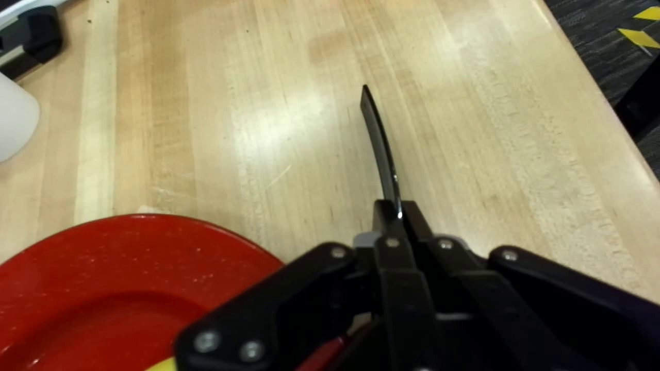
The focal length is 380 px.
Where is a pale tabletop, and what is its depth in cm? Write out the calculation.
Pixel: (289, 118)
Endpoints: (41, 117), (639, 153)
Span in the image = sqrt((639 - 41)**2 + (153 - 117)**2) = 599 px
Physical span ~ 35.2 cm
Depth = focal length * physical span / span in the image = 380 * 35.2 / 599 = 22.3 cm
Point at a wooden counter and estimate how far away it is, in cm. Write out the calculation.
Pixel: (216, 129)
Endpoints: (41, 117), (640, 153)
Span in the image = sqrt((640 - 41)**2 + (153 - 117)**2) = 600 px
Physical span ~ 35.2 cm
Depth = focal length * physical span / span in the image = 380 * 35.2 / 600 = 22.3 cm
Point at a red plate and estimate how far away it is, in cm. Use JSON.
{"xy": [114, 252], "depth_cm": 18.1}
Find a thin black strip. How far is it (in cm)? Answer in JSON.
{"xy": [379, 144], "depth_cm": 18.2}
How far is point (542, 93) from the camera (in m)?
0.19
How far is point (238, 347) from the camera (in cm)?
8.2
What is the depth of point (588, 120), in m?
0.18
